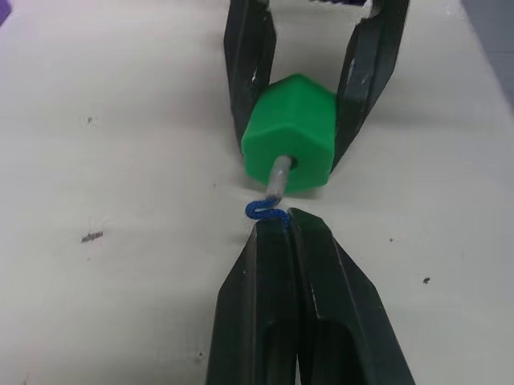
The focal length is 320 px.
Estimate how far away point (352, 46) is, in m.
0.11
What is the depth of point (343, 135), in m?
0.11
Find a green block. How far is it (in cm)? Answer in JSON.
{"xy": [291, 123], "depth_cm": 9.1}
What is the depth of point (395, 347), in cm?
5.5
